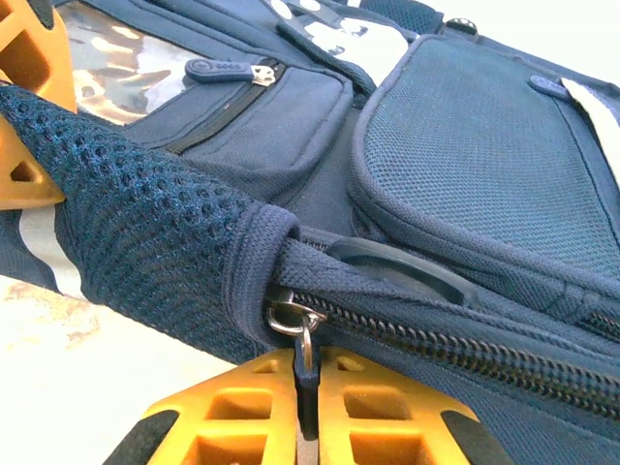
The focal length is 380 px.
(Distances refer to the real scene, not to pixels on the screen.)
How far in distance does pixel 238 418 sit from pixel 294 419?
0.018 m

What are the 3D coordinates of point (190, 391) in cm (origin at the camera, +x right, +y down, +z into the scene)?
(-2.3, 3.0, 7.0)

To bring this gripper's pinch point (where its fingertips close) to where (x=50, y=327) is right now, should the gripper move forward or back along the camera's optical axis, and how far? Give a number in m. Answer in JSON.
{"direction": "forward", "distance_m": 0.055}

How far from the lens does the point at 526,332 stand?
7.4 cm

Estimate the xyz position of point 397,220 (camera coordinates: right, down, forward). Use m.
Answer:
(0.025, -0.003, 0.109)

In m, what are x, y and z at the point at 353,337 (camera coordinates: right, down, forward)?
(0.010, 0.025, 0.087)

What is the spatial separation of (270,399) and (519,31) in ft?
1.540

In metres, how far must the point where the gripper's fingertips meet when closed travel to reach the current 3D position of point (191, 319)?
0.034

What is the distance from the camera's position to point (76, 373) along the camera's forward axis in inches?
5.48

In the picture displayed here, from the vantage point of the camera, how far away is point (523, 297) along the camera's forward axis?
0.324ft

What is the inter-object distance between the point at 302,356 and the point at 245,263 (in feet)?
0.078

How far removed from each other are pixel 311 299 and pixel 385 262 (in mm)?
22

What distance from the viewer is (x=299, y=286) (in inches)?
3.05

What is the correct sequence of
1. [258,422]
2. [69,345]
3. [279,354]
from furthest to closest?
[69,345] > [279,354] > [258,422]

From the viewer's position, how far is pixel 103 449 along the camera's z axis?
12.5cm

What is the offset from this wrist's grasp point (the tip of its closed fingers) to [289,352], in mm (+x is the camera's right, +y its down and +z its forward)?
(-6, -8, -7)

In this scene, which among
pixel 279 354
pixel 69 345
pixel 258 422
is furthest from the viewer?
pixel 69 345

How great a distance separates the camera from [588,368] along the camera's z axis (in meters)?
0.071

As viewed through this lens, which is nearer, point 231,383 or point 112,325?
point 231,383

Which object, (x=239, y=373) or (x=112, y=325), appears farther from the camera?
(x=112, y=325)

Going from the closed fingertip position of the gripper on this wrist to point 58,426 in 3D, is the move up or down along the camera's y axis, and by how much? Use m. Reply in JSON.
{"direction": "down", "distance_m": 0.030}

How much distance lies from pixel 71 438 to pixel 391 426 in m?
0.120

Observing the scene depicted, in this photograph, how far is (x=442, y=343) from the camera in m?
0.073

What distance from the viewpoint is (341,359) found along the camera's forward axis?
0.276 feet

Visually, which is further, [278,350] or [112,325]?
[112,325]

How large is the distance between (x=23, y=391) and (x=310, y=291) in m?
0.123

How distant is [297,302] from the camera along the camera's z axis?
80 millimetres
